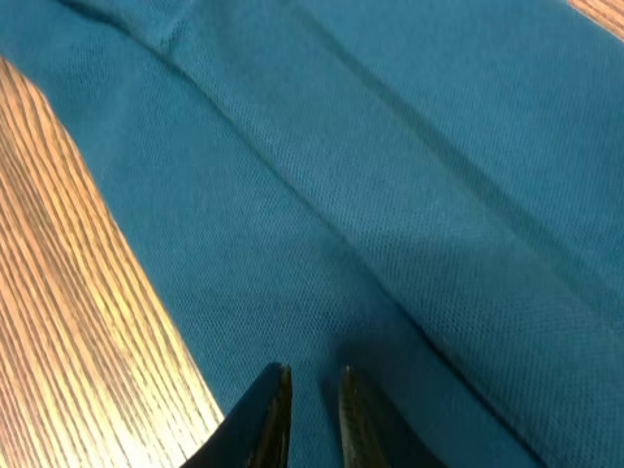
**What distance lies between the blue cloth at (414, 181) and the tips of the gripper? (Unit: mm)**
about 67 mm

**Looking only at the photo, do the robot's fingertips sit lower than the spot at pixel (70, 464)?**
no

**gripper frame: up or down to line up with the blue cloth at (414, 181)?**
up

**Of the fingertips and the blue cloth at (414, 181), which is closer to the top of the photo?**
the blue cloth at (414, 181)

